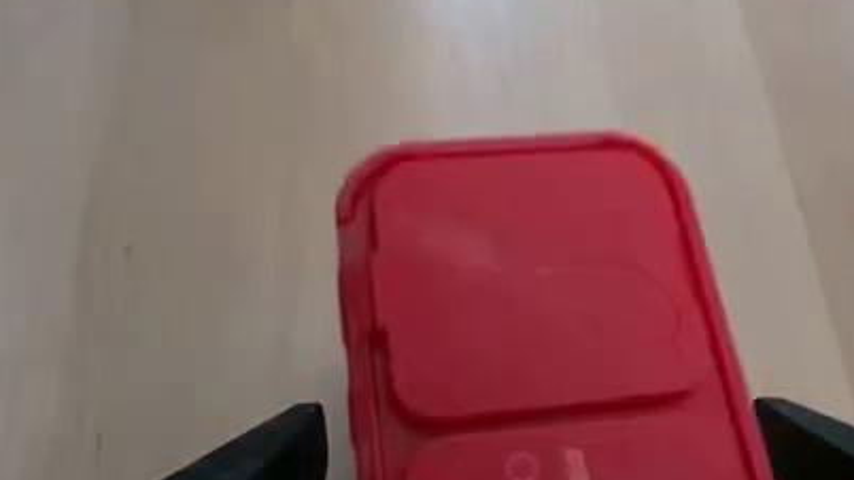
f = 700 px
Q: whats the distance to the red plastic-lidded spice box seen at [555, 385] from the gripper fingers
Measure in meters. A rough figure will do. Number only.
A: 0.04
